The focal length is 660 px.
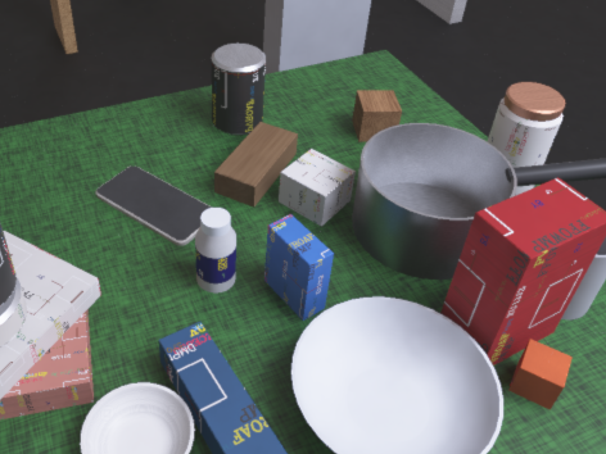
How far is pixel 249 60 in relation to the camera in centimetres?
85.7

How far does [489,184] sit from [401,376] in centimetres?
27.6

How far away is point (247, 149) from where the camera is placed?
2.755 ft

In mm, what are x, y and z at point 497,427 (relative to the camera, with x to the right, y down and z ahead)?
(160, 166, 582)

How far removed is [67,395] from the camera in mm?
588

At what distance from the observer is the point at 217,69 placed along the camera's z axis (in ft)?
2.795

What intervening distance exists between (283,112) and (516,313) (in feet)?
1.575

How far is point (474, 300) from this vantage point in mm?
639

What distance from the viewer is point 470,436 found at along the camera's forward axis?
60.0 centimetres

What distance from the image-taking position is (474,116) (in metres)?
2.278

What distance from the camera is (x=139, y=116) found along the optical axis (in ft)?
3.065

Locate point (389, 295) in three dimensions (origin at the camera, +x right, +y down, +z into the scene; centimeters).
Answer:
(9.3, 7.3, 73.4)
